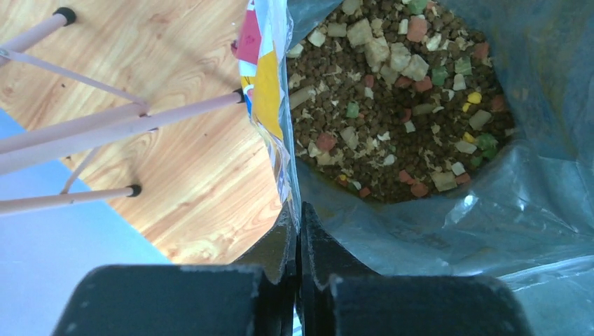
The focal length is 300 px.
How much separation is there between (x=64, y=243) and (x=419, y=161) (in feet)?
1.680

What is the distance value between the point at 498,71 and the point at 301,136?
18.1 centimetres

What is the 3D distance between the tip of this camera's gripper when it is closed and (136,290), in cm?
11.8

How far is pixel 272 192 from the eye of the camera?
1.536 ft

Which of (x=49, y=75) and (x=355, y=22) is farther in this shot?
(x=49, y=75)

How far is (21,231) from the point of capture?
0.422 metres

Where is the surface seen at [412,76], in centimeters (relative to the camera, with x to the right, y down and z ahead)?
(9.7, -8.3, 26.5)

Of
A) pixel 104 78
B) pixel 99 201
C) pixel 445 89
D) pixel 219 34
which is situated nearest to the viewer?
pixel 445 89

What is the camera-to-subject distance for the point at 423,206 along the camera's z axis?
11.19 inches

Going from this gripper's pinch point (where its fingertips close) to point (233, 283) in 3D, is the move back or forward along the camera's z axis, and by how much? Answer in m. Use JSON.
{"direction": "back", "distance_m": 0.116}

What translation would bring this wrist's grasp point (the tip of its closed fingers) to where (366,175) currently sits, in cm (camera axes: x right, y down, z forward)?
(6.4, -1.3, 14.7)

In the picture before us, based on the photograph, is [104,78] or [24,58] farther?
[104,78]

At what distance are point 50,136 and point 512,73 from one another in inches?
15.33

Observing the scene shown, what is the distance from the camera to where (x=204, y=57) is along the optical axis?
40.1 cm

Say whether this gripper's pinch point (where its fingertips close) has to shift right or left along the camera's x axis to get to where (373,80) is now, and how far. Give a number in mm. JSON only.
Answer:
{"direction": "right", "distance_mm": 66}

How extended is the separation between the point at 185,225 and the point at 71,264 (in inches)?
6.51

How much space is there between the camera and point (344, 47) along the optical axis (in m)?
0.275

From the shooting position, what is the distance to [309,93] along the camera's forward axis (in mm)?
276

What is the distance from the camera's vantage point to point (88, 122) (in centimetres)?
31.1

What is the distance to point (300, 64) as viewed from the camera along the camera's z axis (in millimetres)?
280

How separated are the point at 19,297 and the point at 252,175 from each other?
33.2 centimetres

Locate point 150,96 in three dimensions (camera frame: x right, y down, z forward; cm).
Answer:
(-21.6, -10.7, 42.9)

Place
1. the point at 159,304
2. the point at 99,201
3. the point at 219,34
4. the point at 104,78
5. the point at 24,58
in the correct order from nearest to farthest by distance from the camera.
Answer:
the point at 159,304
the point at 24,58
the point at 219,34
the point at 104,78
the point at 99,201

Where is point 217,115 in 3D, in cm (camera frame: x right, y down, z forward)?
(-12.1, -7.9, 43.0)

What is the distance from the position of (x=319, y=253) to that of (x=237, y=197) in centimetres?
40.7

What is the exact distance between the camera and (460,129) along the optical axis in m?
0.271

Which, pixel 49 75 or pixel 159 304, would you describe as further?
pixel 49 75
